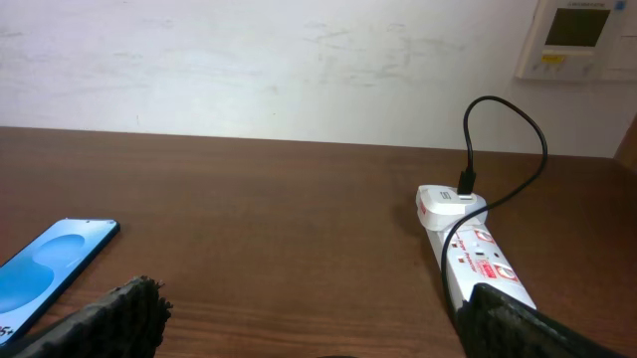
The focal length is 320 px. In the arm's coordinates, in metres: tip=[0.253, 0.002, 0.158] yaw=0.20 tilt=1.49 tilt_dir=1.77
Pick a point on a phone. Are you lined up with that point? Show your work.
Phone: pixel (38, 272)
Spot straight below the gripper: below the picture
Gap right in the picture ≈ -0.261 m
Gap up in the picture ≈ 0.153 m
Picture right, in the arm's axes = (cos(yaw), sin(yaw)) = (cos(0.20), sin(0.20)) = (0.980, 0.199)
Picture up, in the arm's axes = (-sin(yaw), cos(yaw)) = (-0.199, 0.980)
Move = gap right × picture right + gap up × picture up = -0.261 × (0.980, 0.199) + 0.153 × (-0.199, 0.980) = (-0.286, 0.098) m
Target = tip + move = (0.253, 0.002) + (-0.286, 0.098) = (-0.033, 0.100) m
Length of the move = √((-0.286)² + 0.098²) = 0.302 m
Lined up (within 0.02 m)? 0.302 ≥ 0.02, so no
